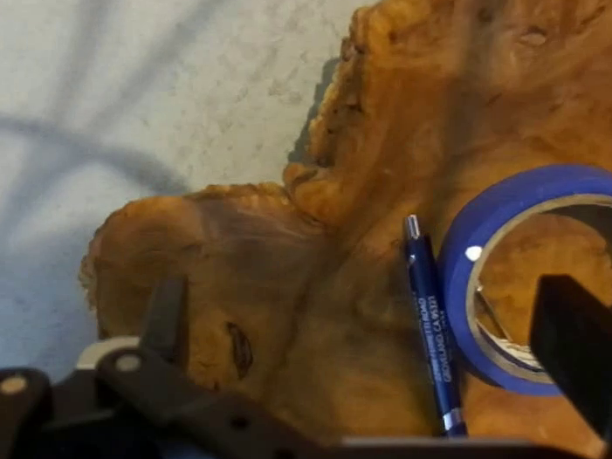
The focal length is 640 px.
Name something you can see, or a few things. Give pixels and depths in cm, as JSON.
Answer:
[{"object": "blue tape roll", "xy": [566, 182], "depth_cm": 24.8}, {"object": "wooden bowl", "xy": [587, 76], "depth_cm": 23.6}]

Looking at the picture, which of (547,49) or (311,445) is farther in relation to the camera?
(547,49)

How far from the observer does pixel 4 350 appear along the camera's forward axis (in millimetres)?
280

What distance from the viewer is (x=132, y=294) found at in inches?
8.81

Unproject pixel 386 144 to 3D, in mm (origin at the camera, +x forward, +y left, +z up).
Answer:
(240, -29, 31)

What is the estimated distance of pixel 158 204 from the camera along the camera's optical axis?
0.713 ft

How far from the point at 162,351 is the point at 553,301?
0.300 ft

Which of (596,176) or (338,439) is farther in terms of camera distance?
(338,439)

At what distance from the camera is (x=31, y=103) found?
248 mm

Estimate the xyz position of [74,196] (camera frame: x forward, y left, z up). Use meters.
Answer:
(0.263, 0.098, 0.014)

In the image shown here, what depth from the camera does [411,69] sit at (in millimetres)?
223

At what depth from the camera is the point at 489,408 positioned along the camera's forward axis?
308mm

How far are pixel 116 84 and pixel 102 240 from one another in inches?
2.88

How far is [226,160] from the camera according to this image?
270 millimetres

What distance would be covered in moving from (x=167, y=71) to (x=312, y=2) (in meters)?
0.064

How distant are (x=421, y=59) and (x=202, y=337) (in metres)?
0.130

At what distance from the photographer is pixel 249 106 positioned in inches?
10.40

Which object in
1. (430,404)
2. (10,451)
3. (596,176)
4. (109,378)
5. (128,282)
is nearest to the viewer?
(10,451)
